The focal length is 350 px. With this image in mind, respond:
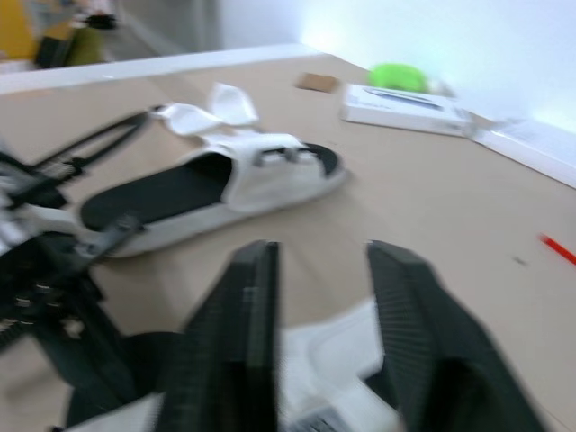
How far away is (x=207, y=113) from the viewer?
0.393 meters

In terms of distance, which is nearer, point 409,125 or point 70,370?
point 70,370

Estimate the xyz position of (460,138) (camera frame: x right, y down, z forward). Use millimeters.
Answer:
(257, -121, 521)

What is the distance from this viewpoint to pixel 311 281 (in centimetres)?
27.3

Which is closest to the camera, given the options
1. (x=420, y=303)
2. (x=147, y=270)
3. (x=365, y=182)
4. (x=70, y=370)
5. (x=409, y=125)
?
(x=420, y=303)

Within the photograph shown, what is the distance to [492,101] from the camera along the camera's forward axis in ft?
1.907

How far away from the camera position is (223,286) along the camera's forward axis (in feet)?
0.232

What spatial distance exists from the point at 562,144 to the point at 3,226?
602 mm

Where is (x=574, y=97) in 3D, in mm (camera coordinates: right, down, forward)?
(405, -172, 489)

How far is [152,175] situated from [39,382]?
0.604 ft

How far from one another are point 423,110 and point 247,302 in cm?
54.3

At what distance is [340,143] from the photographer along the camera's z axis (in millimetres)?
472

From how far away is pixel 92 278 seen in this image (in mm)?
202

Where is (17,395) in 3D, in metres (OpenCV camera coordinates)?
(-0.151, 0.099, 0.194)

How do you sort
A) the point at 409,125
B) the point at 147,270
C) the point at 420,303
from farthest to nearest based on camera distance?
the point at 409,125 → the point at 147,270 → the point at 420,303

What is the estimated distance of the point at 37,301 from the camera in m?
0.170

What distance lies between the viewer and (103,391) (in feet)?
0.571

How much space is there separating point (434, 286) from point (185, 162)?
0.313 metres

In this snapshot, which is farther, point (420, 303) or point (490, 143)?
point (490, 143)

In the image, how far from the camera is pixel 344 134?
0.495 m

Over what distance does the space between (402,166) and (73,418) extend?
39.8cm

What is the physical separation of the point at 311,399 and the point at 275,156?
18.8 centimetres

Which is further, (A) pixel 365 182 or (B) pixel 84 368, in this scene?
(A) pixel 365 182
